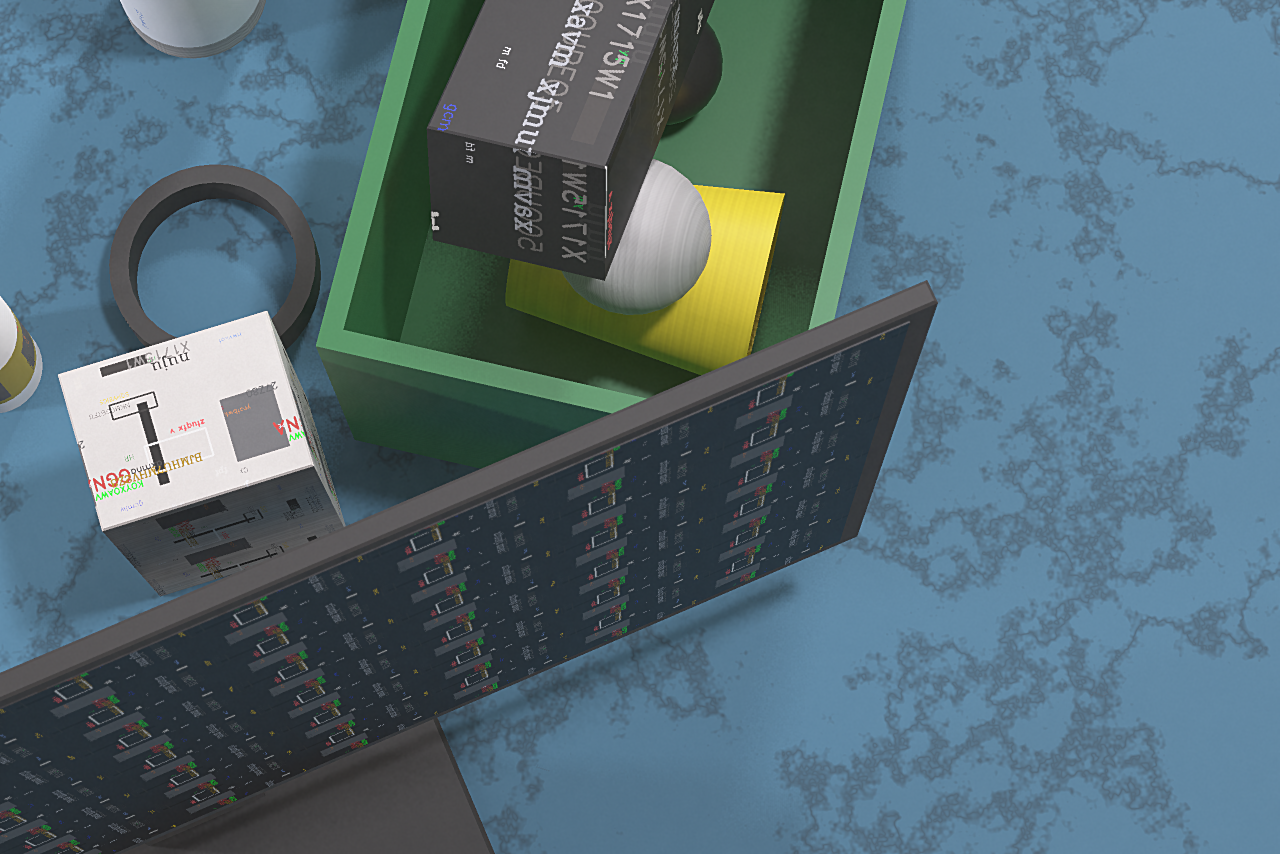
Q: what depth is the surface at 1068,750 at
A) 0.30 metres B) 0.83 metres C) 0.50 metres D) 1.38 metres
A: D) 1.38 metres
Q: Which is farther away in this picture, the surface at 717,163 or the surface at 743,494?
A) the surface at 743,494 B) the surface at 717,163
A: B) the surface at 717,163
Q: Does the box seen at 202,453 lie beyond 1.6 metres of the camera?
A) Yes B) No
A: B) No
Q: The surface at 771,456 or the surface at 666,636, which one's closer?
A) the surface at 666,636 B) the surface at 771,456
A: B) the surface at 771,456
Q: The surface at 1249,638: less than 3.4 metres from camera?
A) Yes B) No
A: A) Yes
